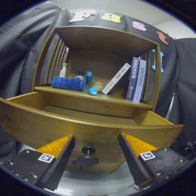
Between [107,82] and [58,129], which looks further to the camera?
[107,82]

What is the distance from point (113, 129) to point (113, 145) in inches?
1.65

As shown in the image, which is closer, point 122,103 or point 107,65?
point 122,103

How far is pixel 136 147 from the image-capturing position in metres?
0.090

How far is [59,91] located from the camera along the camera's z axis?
32.3cm

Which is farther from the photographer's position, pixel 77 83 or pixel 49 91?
pixel 77 83

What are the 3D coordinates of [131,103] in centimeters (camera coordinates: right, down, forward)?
(13.5, 2.5, 34.6)

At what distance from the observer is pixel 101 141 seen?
0.460ft

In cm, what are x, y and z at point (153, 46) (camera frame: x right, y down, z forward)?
(31.3, -34.2, 34.8)

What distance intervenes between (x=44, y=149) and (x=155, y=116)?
35.9cm

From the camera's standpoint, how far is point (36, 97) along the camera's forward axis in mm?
301

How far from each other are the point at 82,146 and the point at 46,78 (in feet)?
1.368

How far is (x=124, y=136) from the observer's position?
0.413 ft

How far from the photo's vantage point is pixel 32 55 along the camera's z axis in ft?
1.703

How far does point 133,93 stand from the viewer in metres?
0.432

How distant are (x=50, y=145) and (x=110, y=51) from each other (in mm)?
721

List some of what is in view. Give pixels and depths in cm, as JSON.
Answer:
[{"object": "white book", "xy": [116, 78], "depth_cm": 48.8}, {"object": "folded blue towel", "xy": [67, 83], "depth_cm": 40.6}, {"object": "blue bottle", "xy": [88, 80], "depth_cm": 57.6}, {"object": "small cream jar", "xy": [98, 85], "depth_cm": 55.7}, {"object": "white pump bottle", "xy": [63, 70], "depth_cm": 54.8}, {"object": "countertop", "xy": [111, 98], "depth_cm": 36.8}]

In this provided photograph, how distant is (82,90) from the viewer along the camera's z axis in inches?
18.14
